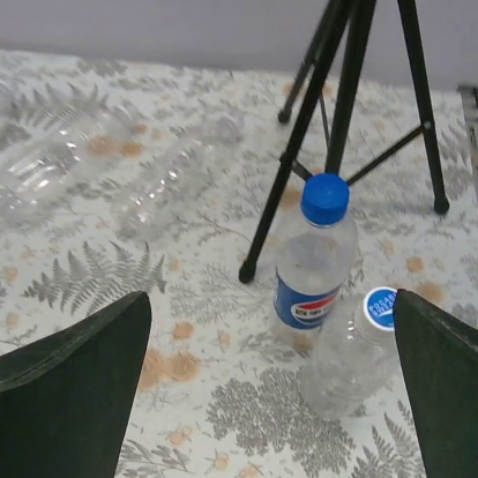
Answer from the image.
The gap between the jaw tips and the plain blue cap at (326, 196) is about 0.145 meters.
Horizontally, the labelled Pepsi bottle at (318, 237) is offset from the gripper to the right.
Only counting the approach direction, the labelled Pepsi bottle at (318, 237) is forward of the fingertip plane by 0.116 meters.
